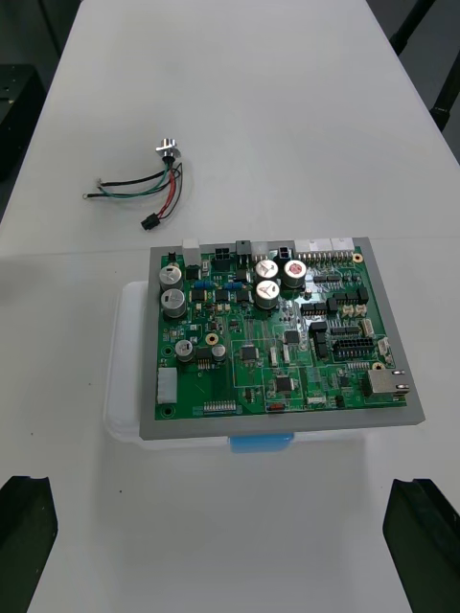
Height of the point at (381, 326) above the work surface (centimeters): 15
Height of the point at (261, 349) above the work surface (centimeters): 15
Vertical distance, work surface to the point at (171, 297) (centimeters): 16
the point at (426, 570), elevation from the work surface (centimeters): 30
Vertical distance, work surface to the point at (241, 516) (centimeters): 0
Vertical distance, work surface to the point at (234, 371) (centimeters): 15
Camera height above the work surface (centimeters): 40
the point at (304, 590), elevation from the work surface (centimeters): 0
